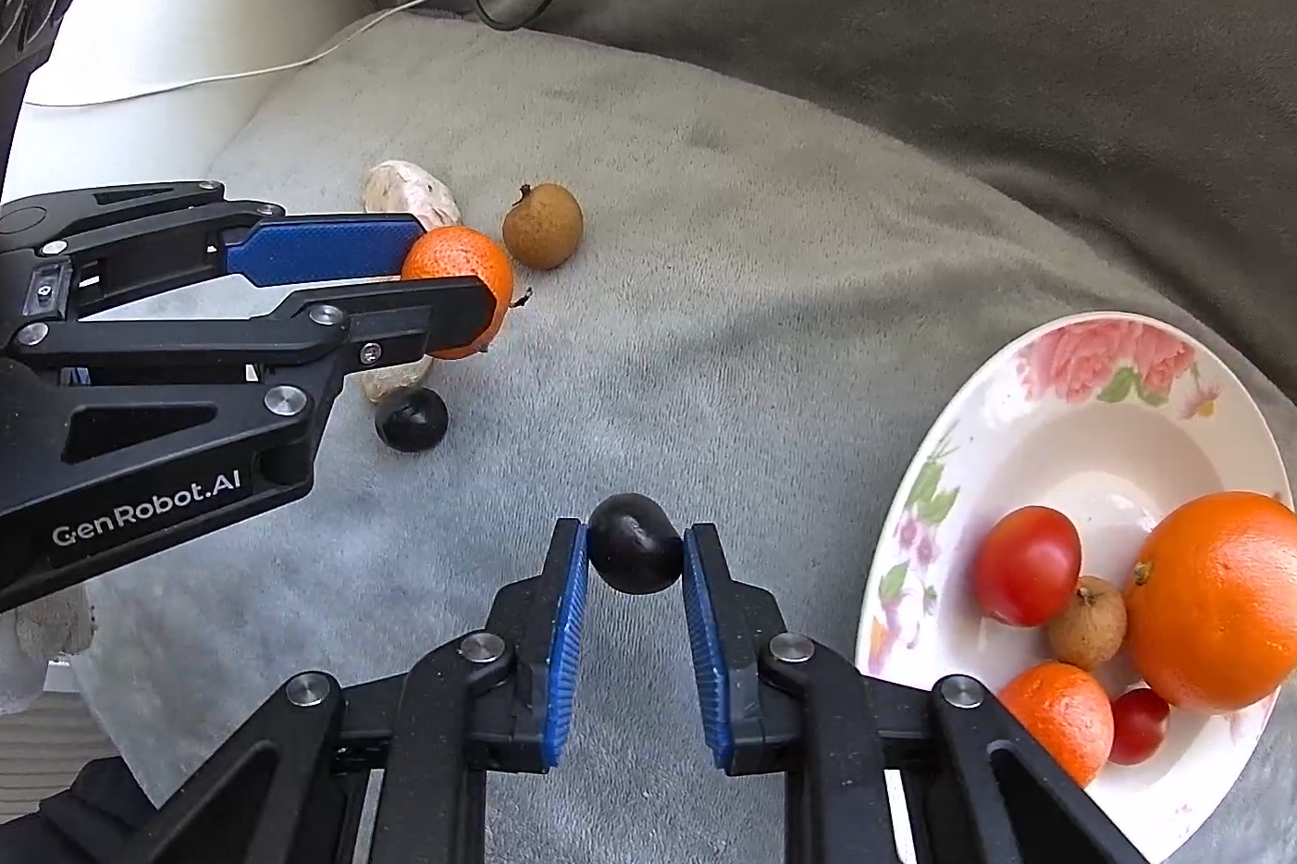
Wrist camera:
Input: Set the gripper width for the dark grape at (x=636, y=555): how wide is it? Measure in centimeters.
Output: 2.0 centimeters.
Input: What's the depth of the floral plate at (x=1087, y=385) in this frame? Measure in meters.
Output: 0.128 meters.
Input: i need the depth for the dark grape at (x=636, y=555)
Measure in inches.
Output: 4.5 inches.
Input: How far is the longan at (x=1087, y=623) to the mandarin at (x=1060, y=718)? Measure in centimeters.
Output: 2.8 centimeters.
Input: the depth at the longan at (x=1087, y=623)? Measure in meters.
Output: 0.104 meters.
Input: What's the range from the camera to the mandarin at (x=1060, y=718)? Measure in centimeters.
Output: 9.0 centimeters.
